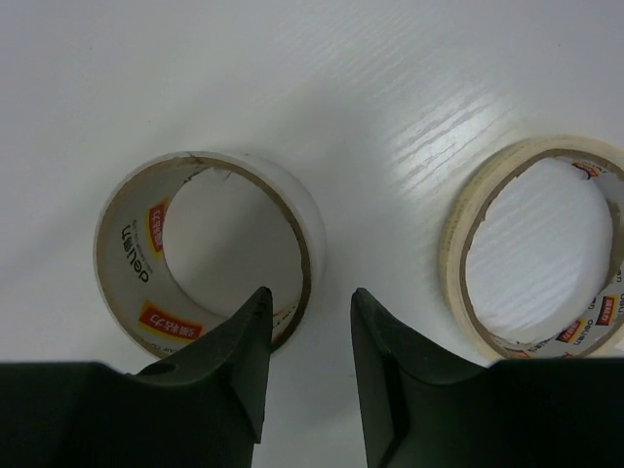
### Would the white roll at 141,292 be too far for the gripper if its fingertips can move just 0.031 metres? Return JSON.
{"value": true}

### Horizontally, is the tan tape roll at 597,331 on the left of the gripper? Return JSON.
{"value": false}

